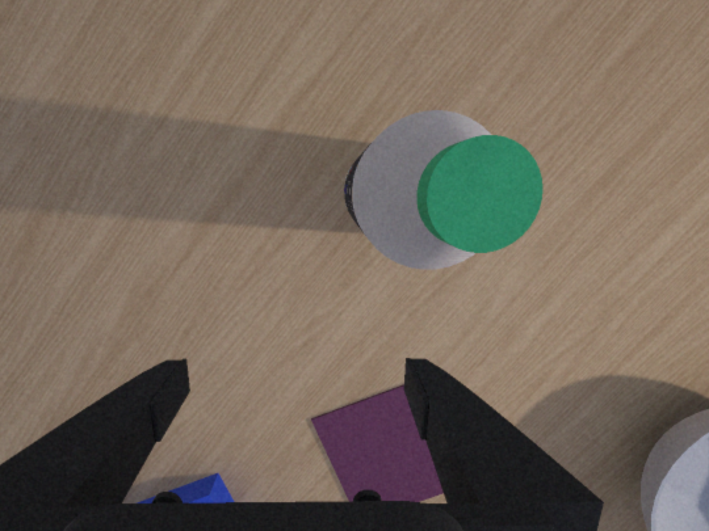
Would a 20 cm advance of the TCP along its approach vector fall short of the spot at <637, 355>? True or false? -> False.
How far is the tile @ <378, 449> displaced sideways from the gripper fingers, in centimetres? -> Right by 5.2 cm.
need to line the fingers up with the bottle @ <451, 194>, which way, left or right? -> Right.
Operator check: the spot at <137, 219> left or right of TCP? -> Left.
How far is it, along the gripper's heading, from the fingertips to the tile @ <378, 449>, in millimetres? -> 153 mm.
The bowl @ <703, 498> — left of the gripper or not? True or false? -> False.
